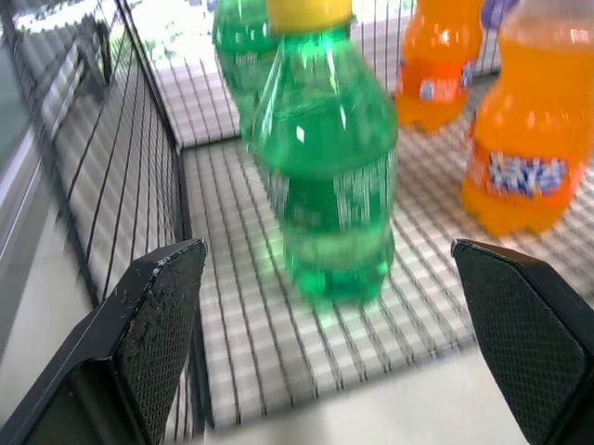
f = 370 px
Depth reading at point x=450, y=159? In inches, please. 11.5in
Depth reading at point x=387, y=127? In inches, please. 5.6in
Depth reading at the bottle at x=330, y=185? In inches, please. 5.6in
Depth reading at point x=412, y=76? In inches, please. 11.8in
